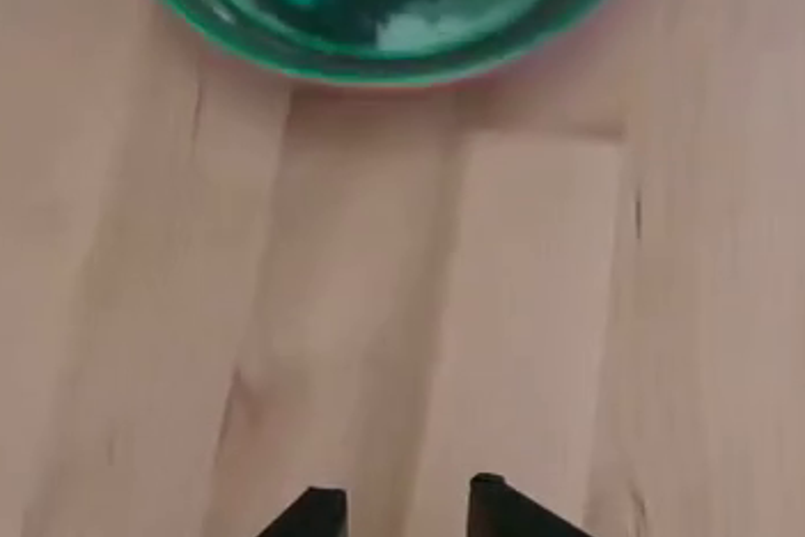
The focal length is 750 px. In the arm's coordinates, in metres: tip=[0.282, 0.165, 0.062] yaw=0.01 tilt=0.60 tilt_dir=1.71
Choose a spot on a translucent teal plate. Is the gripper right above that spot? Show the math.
Translucent teal plate: at (363, 24)
Spot straight below the gripper: (416, 522)
Offset right in the image ≈ -0.011 m
Offset up in the image ≈ 0.133 m
Image right, in the arm's axes = (cos(yaw), sin(yaw)) = (cos(0.01), sin(0.01)) = (1.000, 0.010)
Image up, in the arm's axes = (-sin(yaw), cos(yaw)) = (-0.010, 1.000)
Move = offset right × image right + offset up × image up = -0.011 × (1.000, 0.010) + 0.133 × (-0.010, 1.000) = (-0.012, 0.133) m
New position = tip + move = (0.282, 0.165) + (-0.012, 0.133) = (0.270, 0.298) m
Length of the move = √((-0.012)² + 0.133²) = 0.134 m
Lined up (within 0.02 m)? 0.134 ≥ 0.02, so no
